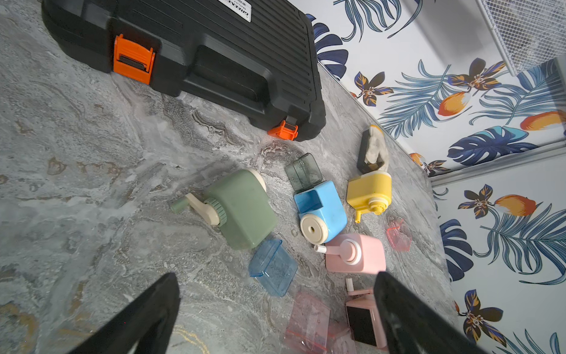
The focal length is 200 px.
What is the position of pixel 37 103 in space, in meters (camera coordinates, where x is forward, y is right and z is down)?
(0.193, -0.245, -0.068)

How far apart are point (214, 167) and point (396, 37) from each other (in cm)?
57.2

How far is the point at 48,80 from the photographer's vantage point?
0.20m

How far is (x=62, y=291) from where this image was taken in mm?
173

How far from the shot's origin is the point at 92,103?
8.71 inches

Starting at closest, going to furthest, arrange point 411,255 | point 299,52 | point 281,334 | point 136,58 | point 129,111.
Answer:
point 136,58
point 129,111
point 281,334
point 299,52
point 411,255

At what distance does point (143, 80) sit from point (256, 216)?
0.674 ft

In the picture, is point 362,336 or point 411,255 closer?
point 362,336

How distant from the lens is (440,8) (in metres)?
0.47

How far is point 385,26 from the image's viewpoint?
1.709 ft

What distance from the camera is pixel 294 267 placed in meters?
0.29

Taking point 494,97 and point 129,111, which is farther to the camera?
point 494,97

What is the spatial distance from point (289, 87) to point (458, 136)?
0.73 m

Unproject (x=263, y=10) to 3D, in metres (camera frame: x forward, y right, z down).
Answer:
(0.344, -0.034, -0.270)

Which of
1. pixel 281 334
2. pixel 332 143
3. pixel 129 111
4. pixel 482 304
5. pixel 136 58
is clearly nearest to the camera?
pixel 136 58

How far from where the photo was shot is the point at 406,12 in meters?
0.49

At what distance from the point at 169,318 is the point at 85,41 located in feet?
0.84

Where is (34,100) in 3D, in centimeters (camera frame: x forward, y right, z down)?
(19.2, -24.7, -7.0)

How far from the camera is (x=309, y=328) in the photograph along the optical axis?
0.31 m

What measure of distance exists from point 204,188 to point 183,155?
0.05 meters

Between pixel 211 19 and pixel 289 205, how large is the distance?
280 millimetres

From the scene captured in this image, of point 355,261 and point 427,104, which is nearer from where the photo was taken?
point 355,261

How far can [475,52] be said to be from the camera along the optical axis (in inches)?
20.60
